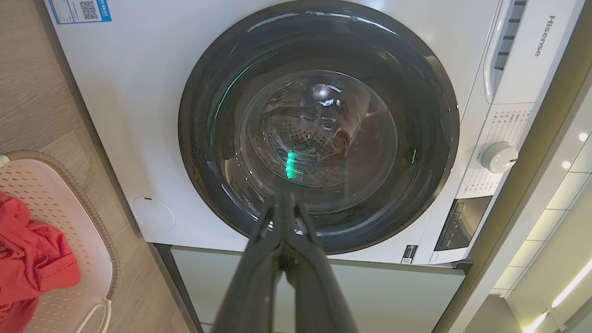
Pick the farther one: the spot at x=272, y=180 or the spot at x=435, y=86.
The spot at x=272, y=180.
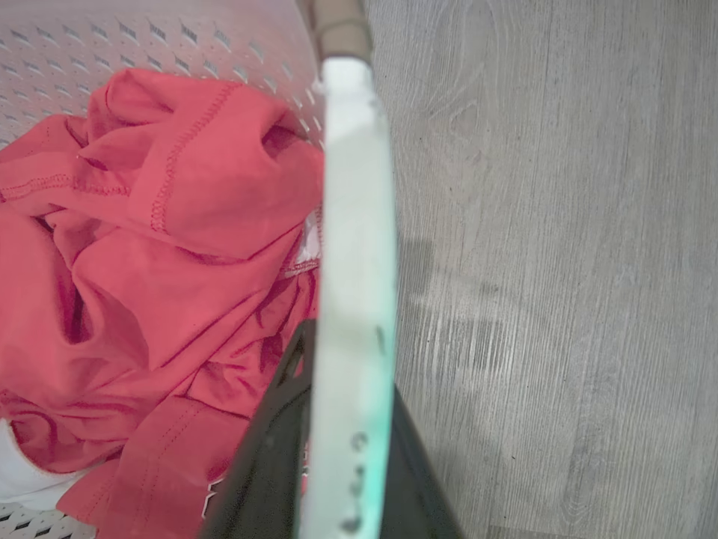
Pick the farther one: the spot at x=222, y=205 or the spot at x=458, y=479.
The spot at x=458, y=479.
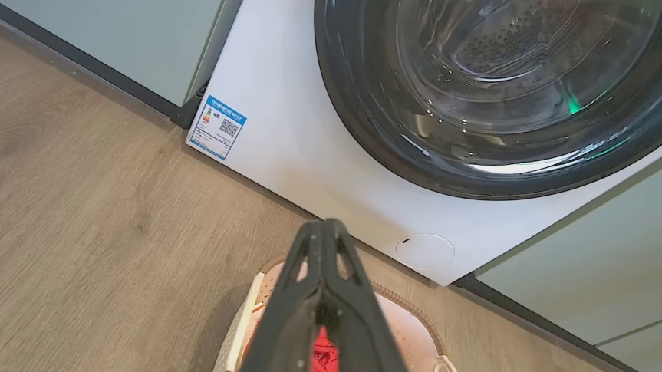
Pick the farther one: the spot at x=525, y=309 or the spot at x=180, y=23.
The spot at x=525, y=309.
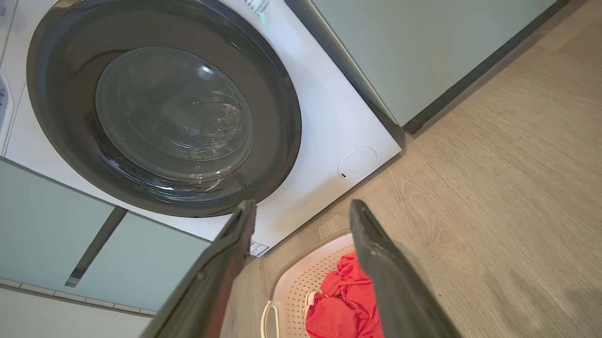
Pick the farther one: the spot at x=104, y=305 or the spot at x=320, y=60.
The spot at x=104, y=305.
